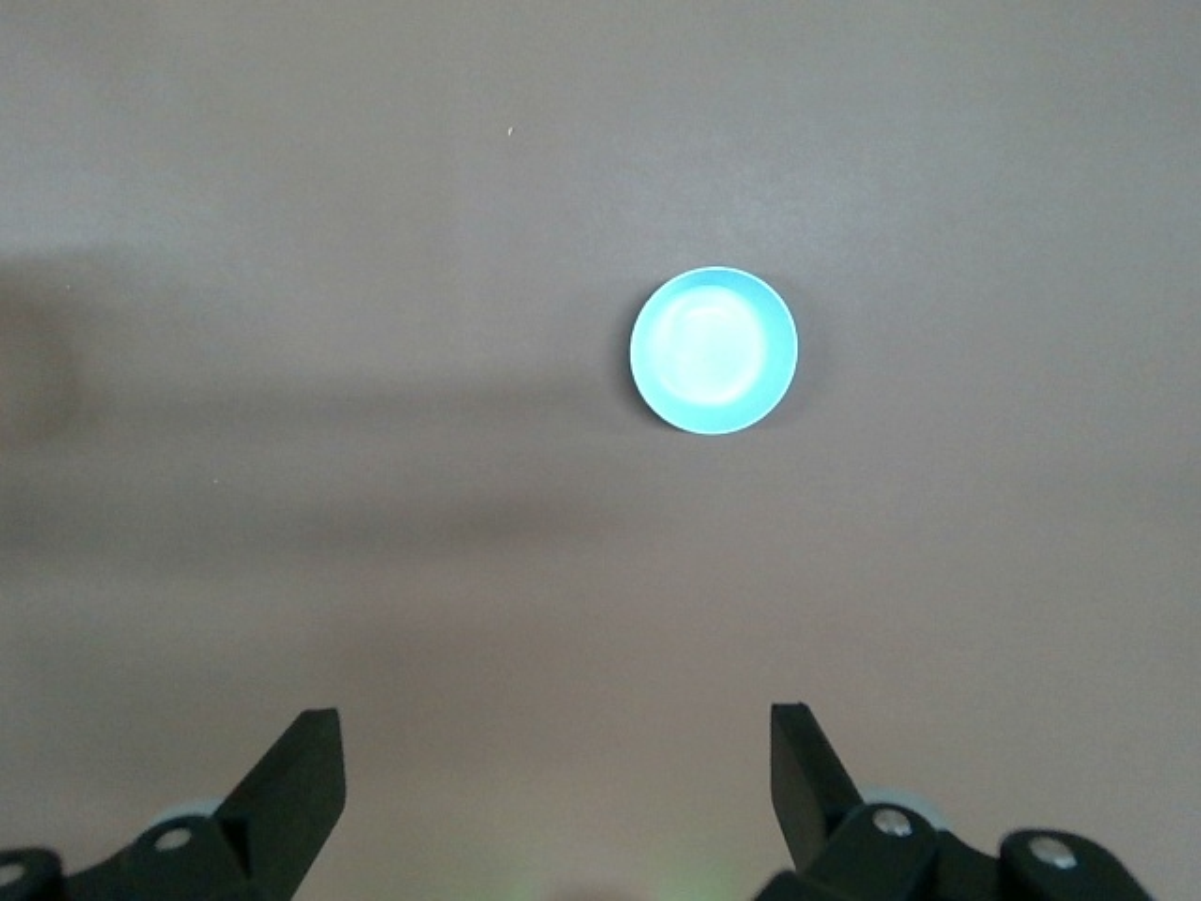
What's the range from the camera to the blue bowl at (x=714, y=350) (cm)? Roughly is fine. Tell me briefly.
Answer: The blue bowl at (x=714, y=350) sits 55cm from the camera.
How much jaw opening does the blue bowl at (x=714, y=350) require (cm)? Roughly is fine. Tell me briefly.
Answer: From the image, the width of the blue bowl at (x=714, y=350) is estimated at 12cm.
